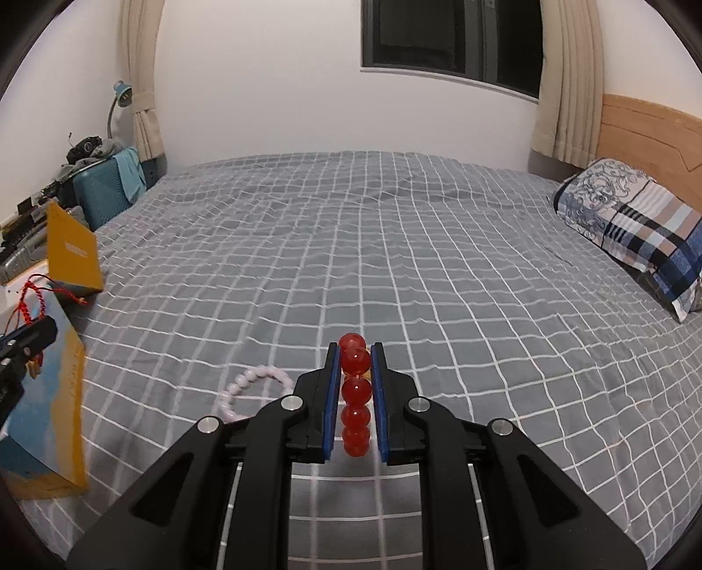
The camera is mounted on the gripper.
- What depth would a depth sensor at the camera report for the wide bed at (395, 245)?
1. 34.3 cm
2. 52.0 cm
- 2
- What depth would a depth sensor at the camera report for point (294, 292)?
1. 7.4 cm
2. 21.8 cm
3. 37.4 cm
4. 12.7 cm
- 3
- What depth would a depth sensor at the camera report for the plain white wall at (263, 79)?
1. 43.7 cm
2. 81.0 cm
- 2
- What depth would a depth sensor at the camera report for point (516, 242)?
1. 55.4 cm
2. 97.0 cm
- 1
